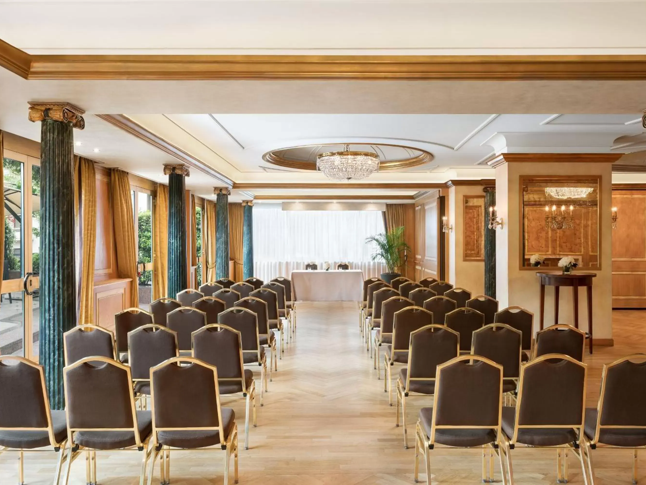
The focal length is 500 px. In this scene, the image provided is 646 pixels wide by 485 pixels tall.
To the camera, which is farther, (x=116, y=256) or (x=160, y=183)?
(x=160, y=183)

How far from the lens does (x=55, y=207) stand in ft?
13.9

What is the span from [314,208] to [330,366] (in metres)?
10.0

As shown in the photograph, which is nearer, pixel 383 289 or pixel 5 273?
pixel 5 273

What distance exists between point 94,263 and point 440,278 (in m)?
7.56

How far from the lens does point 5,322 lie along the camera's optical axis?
5815 millimetres

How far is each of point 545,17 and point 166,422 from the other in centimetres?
372

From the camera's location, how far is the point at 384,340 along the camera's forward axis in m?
5.71

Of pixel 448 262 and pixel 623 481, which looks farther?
pixel 448 262

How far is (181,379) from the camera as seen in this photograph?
2.77 m

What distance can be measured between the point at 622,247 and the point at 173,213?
33.0ft

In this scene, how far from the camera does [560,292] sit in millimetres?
7448

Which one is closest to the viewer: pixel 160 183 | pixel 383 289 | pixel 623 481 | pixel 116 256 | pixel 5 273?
pixel 623 481

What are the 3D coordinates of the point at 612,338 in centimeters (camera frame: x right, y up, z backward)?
(457, -152, -785)

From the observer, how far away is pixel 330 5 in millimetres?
3551

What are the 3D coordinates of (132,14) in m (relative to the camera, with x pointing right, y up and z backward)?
(-1.37, 1.64, -3.60)

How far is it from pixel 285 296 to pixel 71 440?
5.84 metres

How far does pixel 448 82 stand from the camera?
3.76 meters

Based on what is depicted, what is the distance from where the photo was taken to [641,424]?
2.82 m

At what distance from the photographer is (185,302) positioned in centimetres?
655

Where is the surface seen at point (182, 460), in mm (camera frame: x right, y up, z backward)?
(-984, -1529, -3507)

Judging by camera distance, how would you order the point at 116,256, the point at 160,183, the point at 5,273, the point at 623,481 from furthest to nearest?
the point at 160,183, the point at 116,256, the point at 5,273, the point at 623,481

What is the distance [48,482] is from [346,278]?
1021cm
